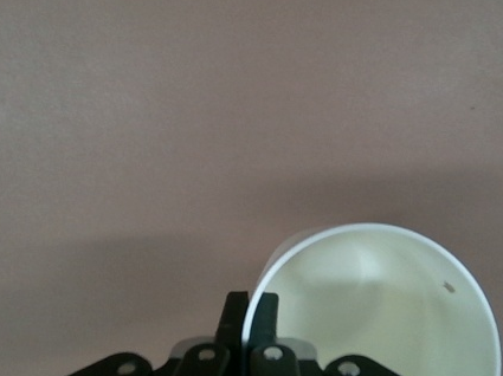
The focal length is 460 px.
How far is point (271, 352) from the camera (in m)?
0.120
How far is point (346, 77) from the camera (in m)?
0.338
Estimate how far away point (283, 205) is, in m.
0.335
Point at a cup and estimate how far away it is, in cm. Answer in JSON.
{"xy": [372, 290], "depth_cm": 20.2}
